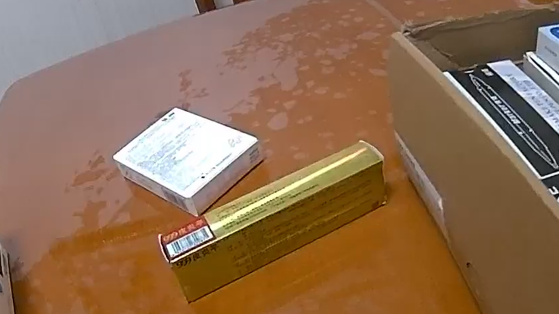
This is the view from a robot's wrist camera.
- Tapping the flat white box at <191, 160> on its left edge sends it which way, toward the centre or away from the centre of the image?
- toward the centre
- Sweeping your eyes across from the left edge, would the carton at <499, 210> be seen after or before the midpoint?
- after
